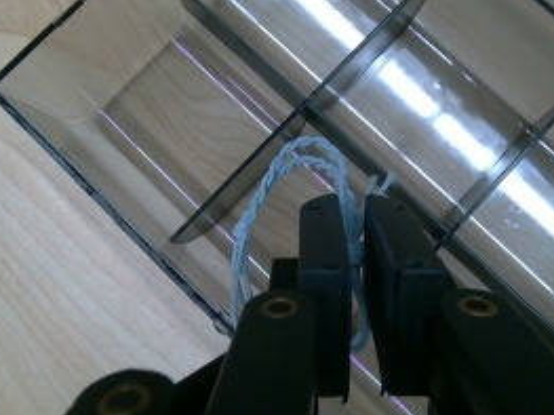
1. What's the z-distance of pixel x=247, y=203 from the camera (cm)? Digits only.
16.4
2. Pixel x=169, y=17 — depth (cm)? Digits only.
17.3
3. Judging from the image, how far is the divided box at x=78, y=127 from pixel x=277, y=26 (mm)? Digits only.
82
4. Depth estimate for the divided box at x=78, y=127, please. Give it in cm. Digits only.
17.4
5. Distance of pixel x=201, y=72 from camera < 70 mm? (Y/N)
N
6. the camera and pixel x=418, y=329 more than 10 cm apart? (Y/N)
N
